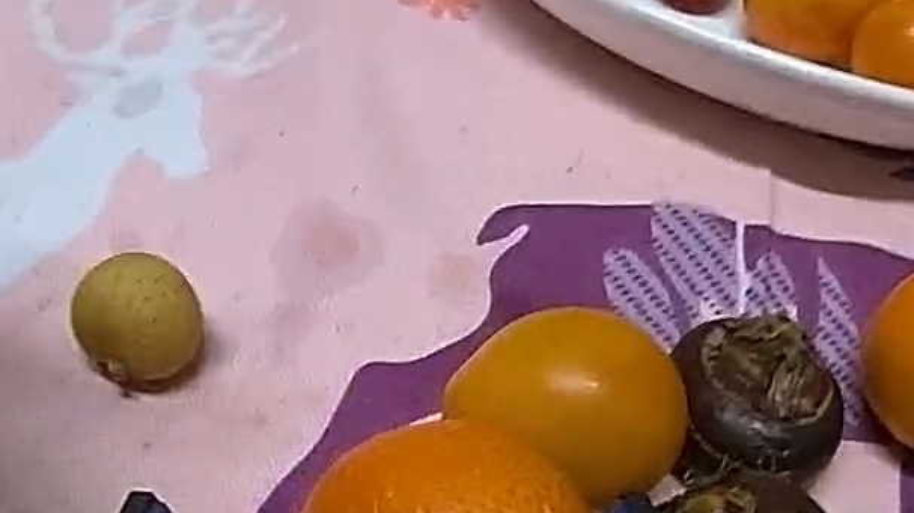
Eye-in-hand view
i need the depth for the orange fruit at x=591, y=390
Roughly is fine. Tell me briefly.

14 centimeters.

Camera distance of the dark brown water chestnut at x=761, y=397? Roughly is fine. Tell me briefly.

Approximately 16 centimeters.

